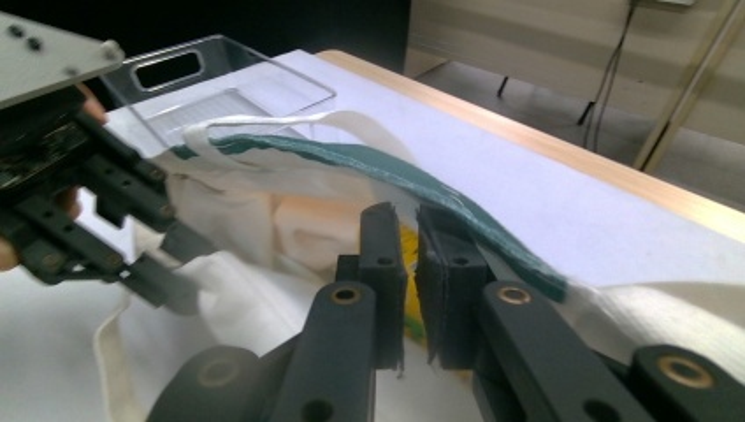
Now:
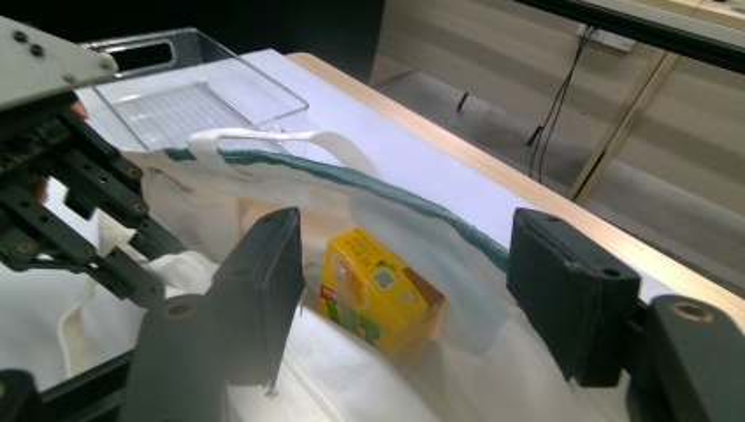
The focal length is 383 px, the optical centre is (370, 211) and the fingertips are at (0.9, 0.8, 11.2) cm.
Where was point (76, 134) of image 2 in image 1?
[95, 138]
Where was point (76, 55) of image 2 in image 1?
[78, 46]
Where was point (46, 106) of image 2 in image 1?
[52, 105]
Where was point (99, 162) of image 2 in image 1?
[121, 166]
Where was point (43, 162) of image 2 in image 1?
[64, 170]
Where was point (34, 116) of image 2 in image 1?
[40, 117]
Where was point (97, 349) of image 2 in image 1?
[141, 359]
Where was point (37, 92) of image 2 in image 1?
[38, 88]
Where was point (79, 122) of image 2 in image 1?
[96, 125]
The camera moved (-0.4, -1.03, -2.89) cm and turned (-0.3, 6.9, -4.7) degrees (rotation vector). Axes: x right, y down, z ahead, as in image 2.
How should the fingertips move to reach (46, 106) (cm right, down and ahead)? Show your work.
Match in image 1: (52, 105)
Lens distortion: small
Corrected for the turn = (52, 105) rotated by (0.3, -6.9, 4.7) degrees = (-24, 59)
Parallax in x = -24 - 46 = -70 px
Pixels from centre = -24 - 370 = -394 px
Depth = (focal length × move right - pixels from centre × move ahead) / parallax = (383 × (-0.4) - (-394) × (-2.89)) / (-70) = (-153.2 - 1138.66) / (-70) = -1291.86 / (-70) = 18.5 cm
Right of the camera ≈ -15.9 cm
Down from the camera ≈ -5.1 cm
From the fingertips = (right, down, depth) - fingertips = (-15.9, -5.1, 18.5) - (0.9, 0.8, 11.2) = (-16.8, -5.9, 7.3) cm
Would the fingertips close on that exact spot? no
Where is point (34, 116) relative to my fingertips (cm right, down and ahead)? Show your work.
Match in image 1: (40, 117)
Lens distortion: small
Corrected for the turn = (40, 117) rotated by (0.3, -6.9, 4.7) degrees = (-40, 71)
Parallax in x = -40 - 34 = -74 px
Pixels from centre = -40 - 370 = -410 px
Depth = (focal length × move right - pixels from centre × move ahead) / parallax = (383 × (-0.4) - (-410) × (-2.89)) / (-74) = (-153.2 - 1184.9) / (-74) = -1338.1 / (-74) = 18.1 cm
Right of the camera ≈ -16.1 cm
Down from the camera ≈ -4.5 cm
From the fingertips = (right, down, depth) - fingertips = (-16.1, -4.5, 18.1) - (0.9, 0.8, 11.2) = (-17.0, -5.3, 6.9) cm
Would the fingertips close on that exact spot? no
